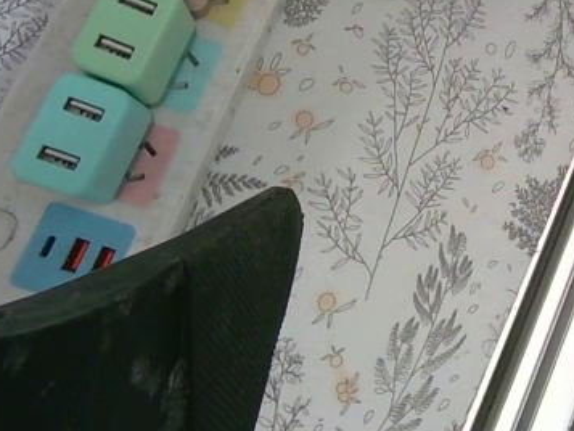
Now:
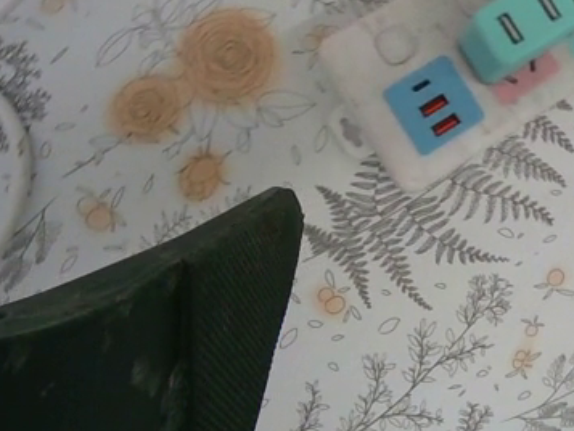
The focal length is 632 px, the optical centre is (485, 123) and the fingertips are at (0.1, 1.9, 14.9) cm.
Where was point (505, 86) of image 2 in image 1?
[135, 187]
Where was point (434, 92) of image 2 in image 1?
[68, 242]
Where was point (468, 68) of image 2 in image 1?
[82, 199]
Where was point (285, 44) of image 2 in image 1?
out of view
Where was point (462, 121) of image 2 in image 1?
[116, 248]
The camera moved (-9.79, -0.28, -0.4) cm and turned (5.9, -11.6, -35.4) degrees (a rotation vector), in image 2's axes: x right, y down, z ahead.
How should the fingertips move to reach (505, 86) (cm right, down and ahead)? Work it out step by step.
In image 1: (135, 187)
Lens distortion: small
Corrected for the turn = (135, 187) rotated by (-5.9, 11.6, 35.4) degrees = (287, 80)
Disparity in x = 287 − 505 = -218 px
Pixels from centre = 287 − 485 = -198 px
Depth = (focal length × move right − pixels from centre × move ahead) ÷ disparity = (632 × (-9.79) − (-198) × (-0.4)) ÷ (-218) = (-6187.28 − 79.2) ÷ (-218) = -6266.48 ÷ (-218) = 28.7 cm
Right of the camera = (x − centre x) × depth ÷ focal length = (505 − 485) × 28.7 ÷ 632 = 0.9 cm
Down from the camera = (y − centre y) × depth ÷ focal length = (86 − 123) × 28.7 ÷ 632 = -1.7 cm
From the fingertips = (right, down, depth) − fingertips = (0.9, -1.7, 28.7) − (0.1, 1.9, 14.9) = (0.8, -3.6, 13.8) cm
Would the fingertips close on that exact spot? no
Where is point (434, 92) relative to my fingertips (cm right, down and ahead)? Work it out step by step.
In image 1: (68, 242)
Lens distortion: small
Corrected for the turn = (68, 242) rotated by (-5.9, 11.6, 35.4) degrees = (214, 87)
Disparity in x = 214 − 434 = -220 px
Pixels from centre = 214 − 485 = -271 px
Depth = (focal length × move right − pixels from centre × move ahead) ÷ disparity = (632 × (-9.79) − (-271) × (-0.4)) ÷ (-220) = (-6187.28 − 108.4) ÷ (-220) = -6295.68 ÷ (-220) = 28.6 cm
Right of the camera = (x − centre x) × depth ÷ focal length = (434 − 485) × 28.6 ÷ 632 = -2.3 cm
Down from the camera = (y − centre y) × depth ÷ focal length = (92 − 123) × 28.6 ÷ 632 = -1.4 cm
From the fingertips = (right, down, depth) − fingertips = (-2.3, -1.4, 28.6) − (0.1, 1.9, 14.9) = (-2.4, -3.3, 13.7) cm
Would the fingertips close on that exact spot? no
